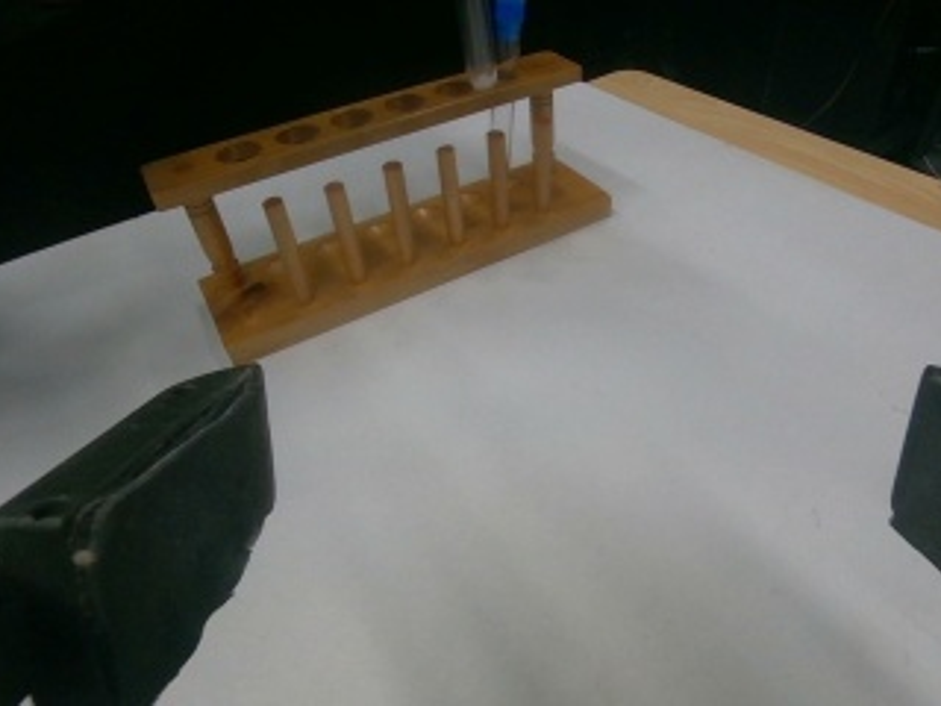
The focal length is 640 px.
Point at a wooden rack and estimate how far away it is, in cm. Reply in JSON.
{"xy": [327, 277], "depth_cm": 35.2}
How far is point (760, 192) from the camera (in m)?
0.42
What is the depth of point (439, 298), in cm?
35.7
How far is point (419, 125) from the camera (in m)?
0.34
